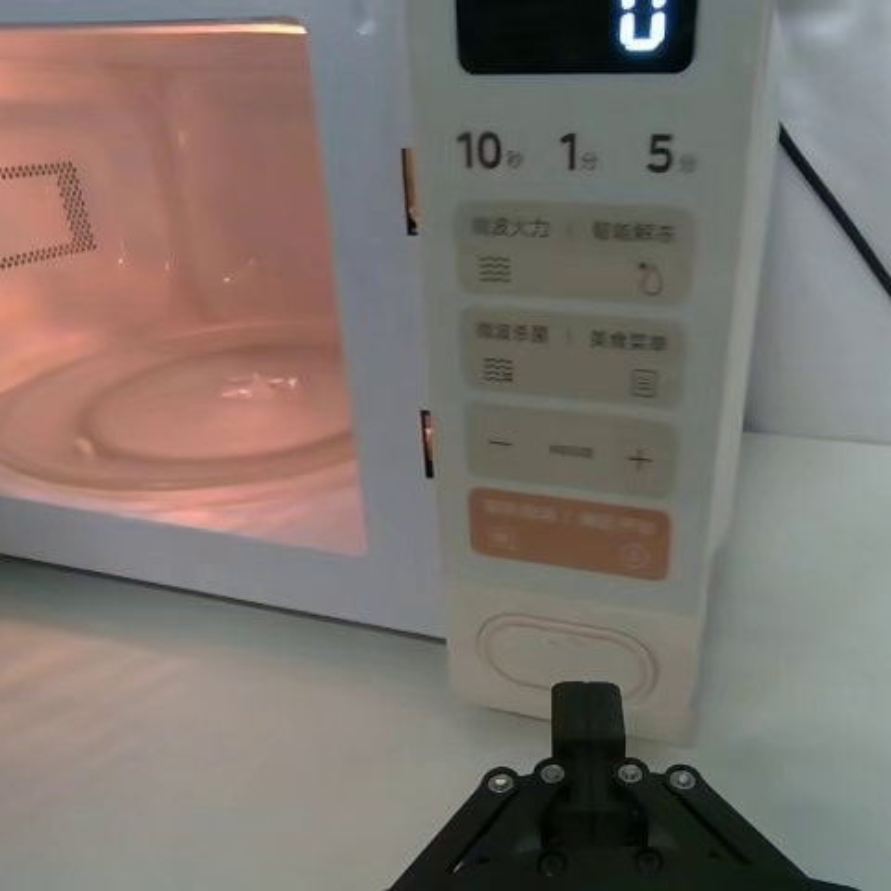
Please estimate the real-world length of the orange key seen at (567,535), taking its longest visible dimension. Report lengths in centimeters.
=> 5.9cm.
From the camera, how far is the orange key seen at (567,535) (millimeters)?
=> 212mm.
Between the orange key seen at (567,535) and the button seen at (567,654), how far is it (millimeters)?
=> 45mm.
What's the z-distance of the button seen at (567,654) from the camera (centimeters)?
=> 23.2cm.
